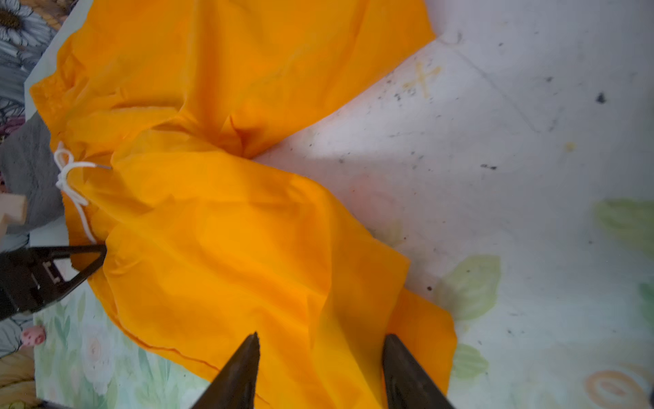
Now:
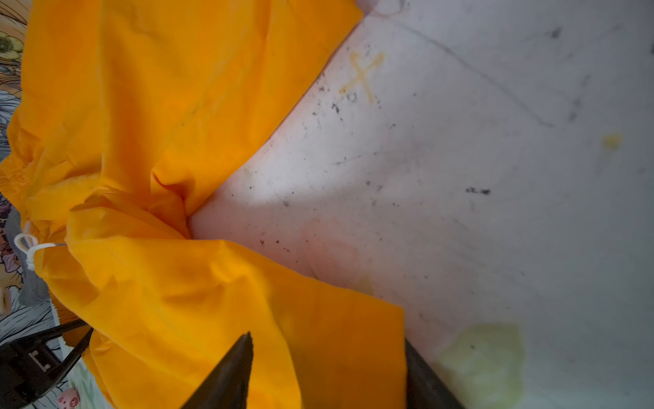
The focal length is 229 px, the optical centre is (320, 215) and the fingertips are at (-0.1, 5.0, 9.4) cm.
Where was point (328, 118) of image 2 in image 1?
[390, 103]
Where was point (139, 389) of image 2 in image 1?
[154, 310]
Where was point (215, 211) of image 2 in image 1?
[271, 159]
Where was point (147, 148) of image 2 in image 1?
[220, 96]
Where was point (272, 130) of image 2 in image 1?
[343, 103]
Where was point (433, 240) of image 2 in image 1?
[453, 197]
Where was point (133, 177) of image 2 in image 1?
[206, 116]
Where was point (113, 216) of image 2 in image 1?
[196, 140]
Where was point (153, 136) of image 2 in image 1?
[226, 88]
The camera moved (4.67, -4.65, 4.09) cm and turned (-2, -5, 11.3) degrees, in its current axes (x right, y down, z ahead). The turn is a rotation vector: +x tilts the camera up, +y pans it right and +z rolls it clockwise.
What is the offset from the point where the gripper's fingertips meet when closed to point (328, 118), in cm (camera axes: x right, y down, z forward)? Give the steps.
Match in image 1: (390, 103)
Lens distortion: small
With the camera's turn undone = (390, 103) rotated by (2, 5, -11.3) degrees = (388, 76)
Disparity in x = 388 - 328 = 60 px
Pixels from centre = 388 - 320 = 68 px
Depth = (focal length * move right - pixels from centre * move ahead) / disparity = (229 * 4.67 - 68 * 4.09) / 60 = (1069.43 - 278.12) / 60 = 791.31 / 60 = 13.2 cm
Right of the camera: about 0.4 cm
Down from the camera: about -5.2 cm
Offset = (right, down, depth) - fingertips = (0.4, -5.2, 13.2) - (-0.1, 5.0, 9.4) = (0.5, -10.2, 3.8) cm
Would the fingertips close on that exact spot? no
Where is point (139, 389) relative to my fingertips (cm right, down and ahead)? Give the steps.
Match in image 1: (154, 310)
Lens distortion: small
With the camera's turn undone = (154, 310) rotated by (2, 5, -11.3) degrees = (204, 323)
Disparity in y = 323 - 389 = -66 px
Pixels from centre = 323 - 215 = 108 px
Depth = (focal length * move down - pixels from centre * move ahead) / disparity = (229 * (-4.65) - 108 * 4.09) / (-66) = (-1064.85 - 441.72) / (-66) = -1506.57 / (-66) = 22.8 cm
Right of the camera: about -18.2 cm
Down from the camera: about 16.2 cm
Offset = (right, down, depth) - fingertips = (-18.2, 16.2, 22.8) - (-0.1, 5.0, 9.4) = (-18.1, 11.2, 13.4) cm
Would the fingertips close on that exact spot? no
